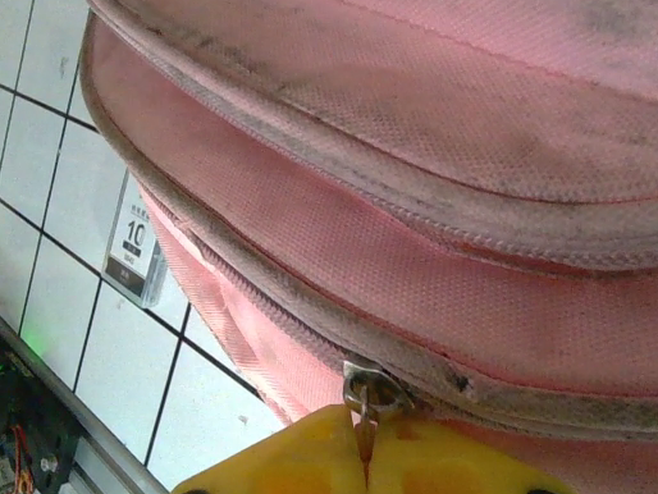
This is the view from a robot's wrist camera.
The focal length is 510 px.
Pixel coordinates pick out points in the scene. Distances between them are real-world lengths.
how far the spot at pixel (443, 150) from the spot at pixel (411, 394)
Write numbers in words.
Thirty-nine millimetres.
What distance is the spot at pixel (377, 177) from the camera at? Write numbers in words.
Eighty-one millimetres.
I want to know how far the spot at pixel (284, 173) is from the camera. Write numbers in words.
Ninety-eight millimetres.
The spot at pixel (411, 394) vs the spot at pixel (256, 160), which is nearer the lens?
The spot at pixel (411, 394).
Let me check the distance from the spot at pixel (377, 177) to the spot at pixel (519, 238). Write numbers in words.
Twenty-four millimetres.
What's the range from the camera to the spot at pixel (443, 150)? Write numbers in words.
Seventy-seven millimetres.
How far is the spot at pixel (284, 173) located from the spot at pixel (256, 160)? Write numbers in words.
Eight millimetres.
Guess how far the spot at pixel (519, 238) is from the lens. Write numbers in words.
Seventy millimetres.
